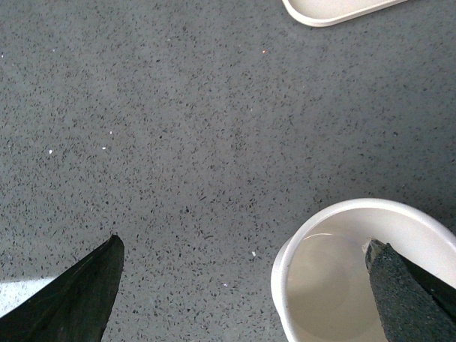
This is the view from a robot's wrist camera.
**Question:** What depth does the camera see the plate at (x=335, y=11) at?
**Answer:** Approximately 0.286 m

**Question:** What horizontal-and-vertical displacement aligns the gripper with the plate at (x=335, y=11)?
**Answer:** 0.108 m to the right; 0.071 m up

